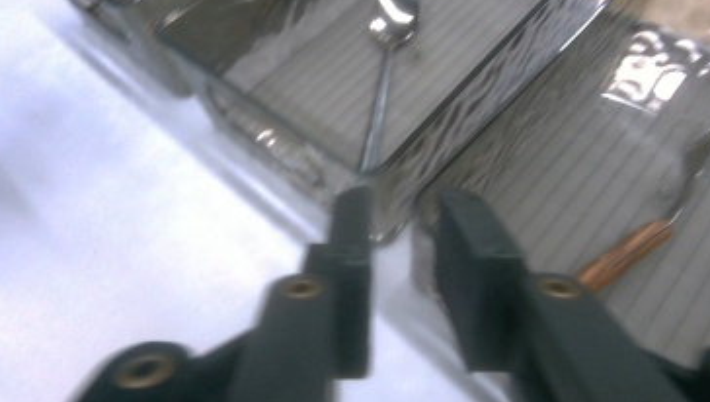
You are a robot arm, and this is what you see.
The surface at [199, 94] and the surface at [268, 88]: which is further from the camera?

surface at [268, 88]

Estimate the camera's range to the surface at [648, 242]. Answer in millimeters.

206

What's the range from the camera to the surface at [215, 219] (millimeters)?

250

